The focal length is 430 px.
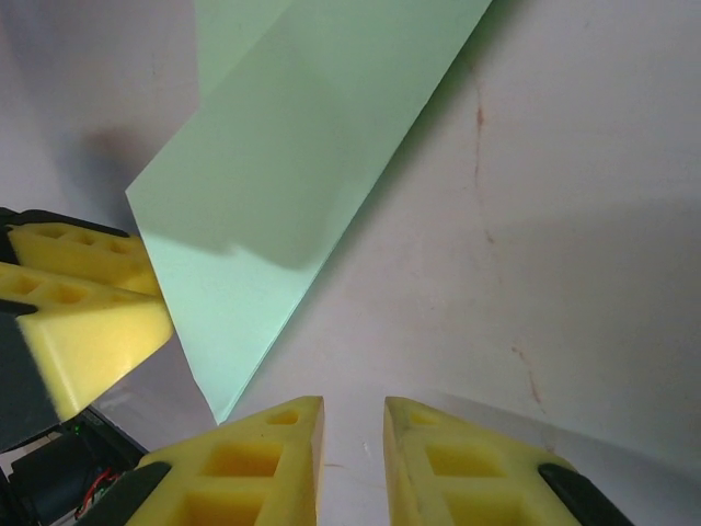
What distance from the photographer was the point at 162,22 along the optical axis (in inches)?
5.18

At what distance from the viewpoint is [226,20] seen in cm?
11.3

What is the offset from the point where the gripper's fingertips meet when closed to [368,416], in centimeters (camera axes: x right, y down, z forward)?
(0.5, 1.3, 3.6)

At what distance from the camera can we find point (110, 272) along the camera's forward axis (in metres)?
0.156

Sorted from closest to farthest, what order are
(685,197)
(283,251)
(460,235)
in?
1. (685,197)
2. (460,235)
3. (283,251)

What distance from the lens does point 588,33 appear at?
0.064 meters

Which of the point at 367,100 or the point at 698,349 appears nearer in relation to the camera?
the point at 698,349

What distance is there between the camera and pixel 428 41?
0.080 metres

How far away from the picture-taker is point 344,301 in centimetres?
12.0

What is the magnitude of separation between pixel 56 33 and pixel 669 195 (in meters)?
0.229

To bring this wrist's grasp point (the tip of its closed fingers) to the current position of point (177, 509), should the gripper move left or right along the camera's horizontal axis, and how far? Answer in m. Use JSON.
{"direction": "left", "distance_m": 0.024}

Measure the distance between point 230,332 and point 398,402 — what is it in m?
0.074

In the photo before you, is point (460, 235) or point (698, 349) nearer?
point (698, 349)

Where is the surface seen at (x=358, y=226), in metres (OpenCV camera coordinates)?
(0.003, -0.009, 0.107)

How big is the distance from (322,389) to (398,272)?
0.058 meters

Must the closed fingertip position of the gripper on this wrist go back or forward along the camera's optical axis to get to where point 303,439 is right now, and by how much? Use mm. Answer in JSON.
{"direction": "back", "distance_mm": 23}

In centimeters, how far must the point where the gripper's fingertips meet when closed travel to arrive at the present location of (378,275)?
3.4

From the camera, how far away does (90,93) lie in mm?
182

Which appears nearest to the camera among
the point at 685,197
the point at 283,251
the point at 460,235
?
the point at 685,197

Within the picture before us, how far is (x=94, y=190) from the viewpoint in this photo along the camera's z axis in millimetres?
215

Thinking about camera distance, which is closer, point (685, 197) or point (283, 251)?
point (685, 197)

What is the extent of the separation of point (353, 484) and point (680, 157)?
5.30 inches

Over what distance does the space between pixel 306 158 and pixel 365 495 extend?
11.3cm

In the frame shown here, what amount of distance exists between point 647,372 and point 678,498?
26 millimetres

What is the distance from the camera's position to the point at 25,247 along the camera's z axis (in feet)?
0.495

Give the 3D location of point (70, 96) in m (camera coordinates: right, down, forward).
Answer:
(-0.127, -0.076, 0.195)

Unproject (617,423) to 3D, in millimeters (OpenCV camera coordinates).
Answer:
(51, 30, 81)
